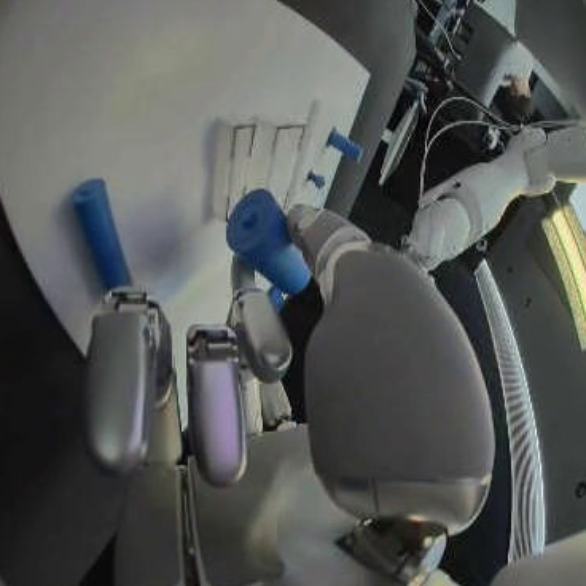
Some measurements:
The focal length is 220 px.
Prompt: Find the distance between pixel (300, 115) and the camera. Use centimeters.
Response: Around 16.6 cm.

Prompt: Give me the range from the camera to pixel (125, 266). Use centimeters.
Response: It's 8.4 cm away.

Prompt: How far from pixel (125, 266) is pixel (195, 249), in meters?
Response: About 0.059 m apart.

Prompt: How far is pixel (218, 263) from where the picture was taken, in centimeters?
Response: Somewhere near 17.5 cm.

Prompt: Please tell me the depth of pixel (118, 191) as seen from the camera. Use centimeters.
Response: Estimated at 7.4 cm.

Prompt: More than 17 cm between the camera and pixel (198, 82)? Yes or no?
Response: no

